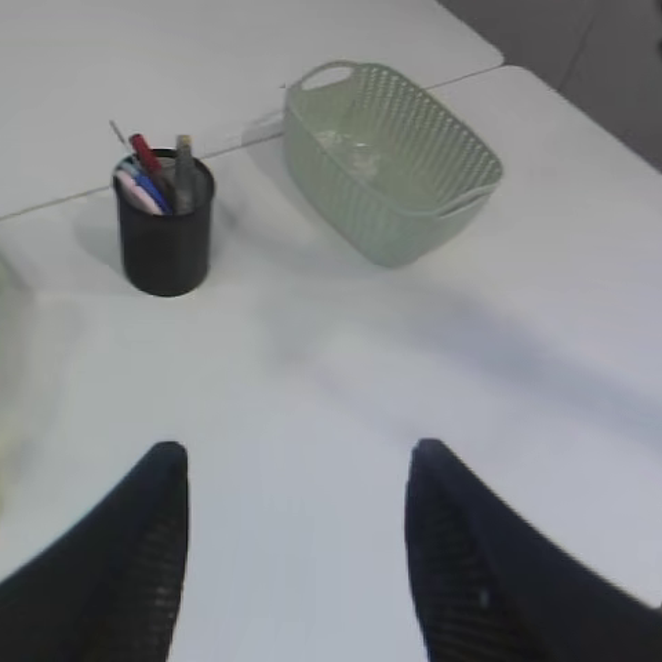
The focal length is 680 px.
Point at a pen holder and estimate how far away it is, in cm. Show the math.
Pixel: (164, 248)
Edges: (120, 235), (209, 224)
Size in pixels = sqrt((209 - 120)^2 + (235 - 224)^2) = 90 px
True size ≈ 7.6 cm
Depth = focal length * true size / size in pixels = 680 * 7.6 / 90 = 57.4 cm
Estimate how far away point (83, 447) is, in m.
0.521
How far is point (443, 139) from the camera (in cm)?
72.4
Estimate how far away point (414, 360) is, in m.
0.617
